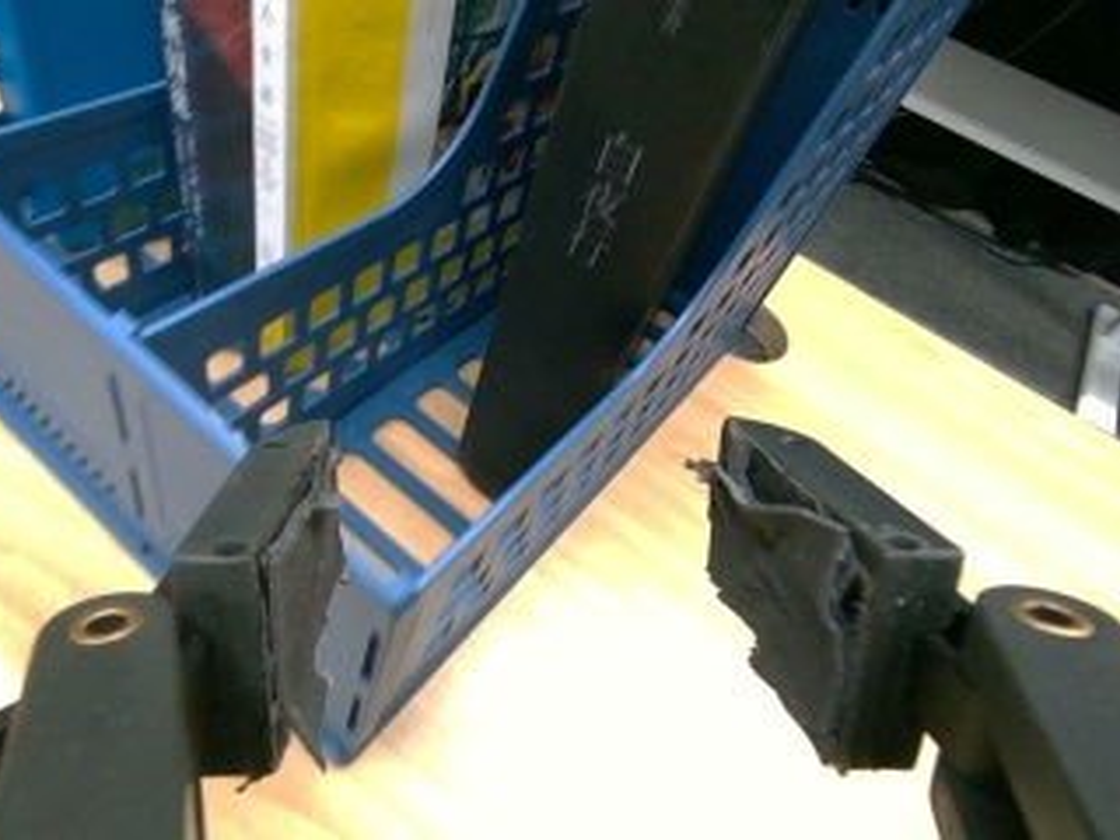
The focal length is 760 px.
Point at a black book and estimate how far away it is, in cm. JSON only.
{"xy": [680, 61], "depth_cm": 14.8}
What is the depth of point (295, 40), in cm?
18.8
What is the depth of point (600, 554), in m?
0.26
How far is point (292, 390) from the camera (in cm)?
23.2
